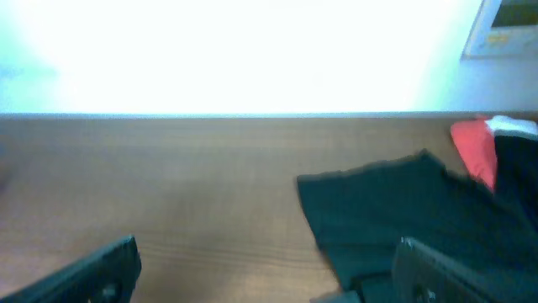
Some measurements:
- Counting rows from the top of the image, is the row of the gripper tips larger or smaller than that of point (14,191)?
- Larger.
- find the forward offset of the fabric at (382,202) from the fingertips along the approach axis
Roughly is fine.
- 31 cm.
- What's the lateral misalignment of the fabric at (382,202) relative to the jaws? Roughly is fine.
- Right by 19 cm.
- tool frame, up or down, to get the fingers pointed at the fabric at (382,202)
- Down.
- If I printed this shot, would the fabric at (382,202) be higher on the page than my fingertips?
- Yes.
